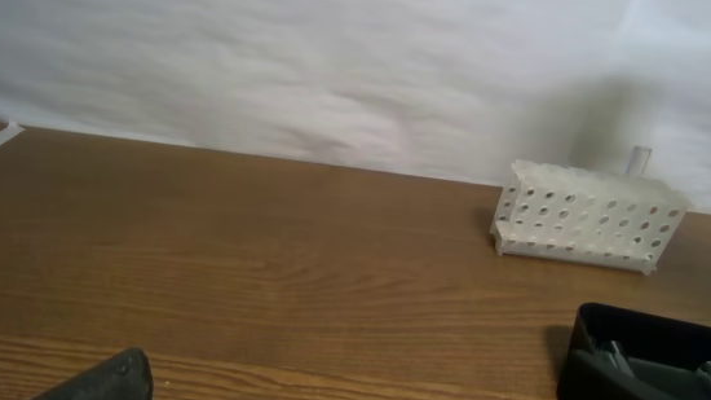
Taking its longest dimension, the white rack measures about 18.4 cm.
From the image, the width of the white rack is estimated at 10.2 cm.
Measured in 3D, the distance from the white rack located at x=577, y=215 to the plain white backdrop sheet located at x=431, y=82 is 26.3 cm.
